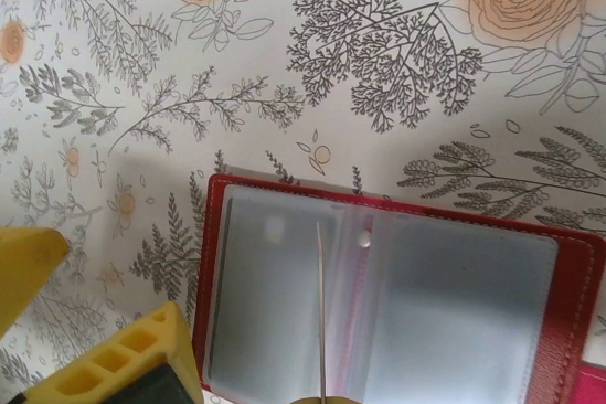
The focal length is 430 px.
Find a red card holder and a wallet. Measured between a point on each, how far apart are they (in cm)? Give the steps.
Red card holder: at (237, 199), depth: about 20.0 cm
Wallet: at (458, 316), depth: about 15.4 cm
Difference across the image: about 9.9 cm
Depth difference = 20.0 - 15.4 = 4.6 cm
Distance = sqrt(difference across the image^2 + depth difference^2) = sqrt(9.9^2 + 4.6^2) = 10.9 cm
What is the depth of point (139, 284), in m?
0.239
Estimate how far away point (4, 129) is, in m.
0.300
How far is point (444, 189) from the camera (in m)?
0.154
